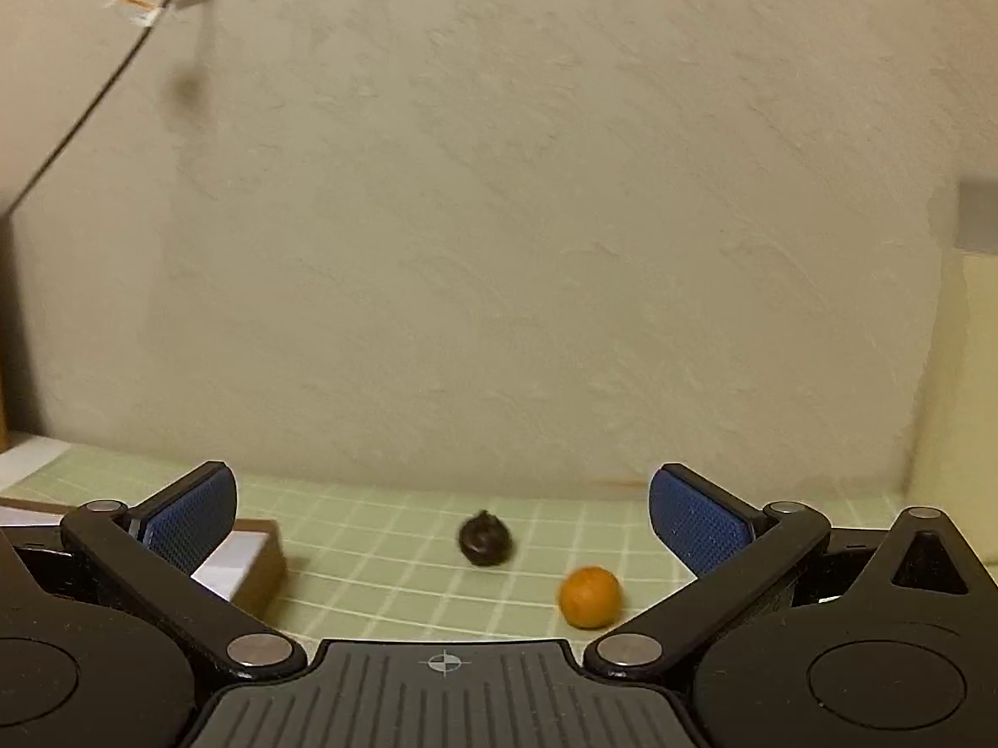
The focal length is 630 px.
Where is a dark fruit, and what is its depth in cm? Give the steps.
Location: (487, 538)
Opposite edges: (463, 556), (507, 527)
Apparent size = √((507 - 463)² + (556 - 527)²) = 53 px
True size ≈ 3.8 cm
Depth = focal length × true size / apparent size = 630 × 3.8 / 53 = 45.2 cm
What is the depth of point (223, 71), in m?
0.56
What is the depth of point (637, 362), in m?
0.50
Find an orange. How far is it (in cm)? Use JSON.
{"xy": [588, 597], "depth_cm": 34.0}
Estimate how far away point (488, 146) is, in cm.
49.8
